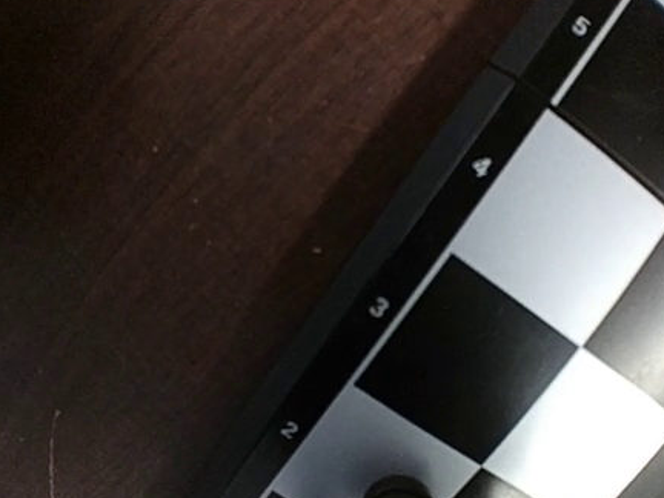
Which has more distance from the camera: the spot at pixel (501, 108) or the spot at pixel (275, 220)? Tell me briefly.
It would be the spot at pixel (275, 220).
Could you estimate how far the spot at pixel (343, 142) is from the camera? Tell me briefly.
It's 0.107 m away.
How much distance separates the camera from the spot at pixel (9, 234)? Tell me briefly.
0.123 m.
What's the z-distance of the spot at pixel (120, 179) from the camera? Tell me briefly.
Looks like 0.116 m.
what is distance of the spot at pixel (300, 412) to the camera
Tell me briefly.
That's 0.100 m.
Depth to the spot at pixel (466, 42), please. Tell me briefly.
It's about 0.101 m away.
